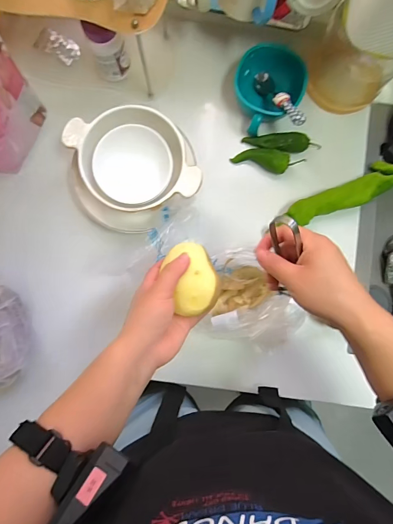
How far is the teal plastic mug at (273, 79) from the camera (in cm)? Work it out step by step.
Edges: (257, 44), (257, 135)
Real size ≈ 15.5 cm
Size in pixels = 135 - 44 = 91 px
Focal length ≈ 340 px
Depth = focal length × real size / size in pixels = 340 × 15.5 / 91 = 57.9 cm
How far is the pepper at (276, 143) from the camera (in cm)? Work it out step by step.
Edges: (241, 142), (313, 142)
Real size ≈ 12.4 cm
Size in pixels = 313 - 241 = 72 px
Depth = focal length × real size / size in pixels = 340 × 12.4 / 72 = 58.6 cm
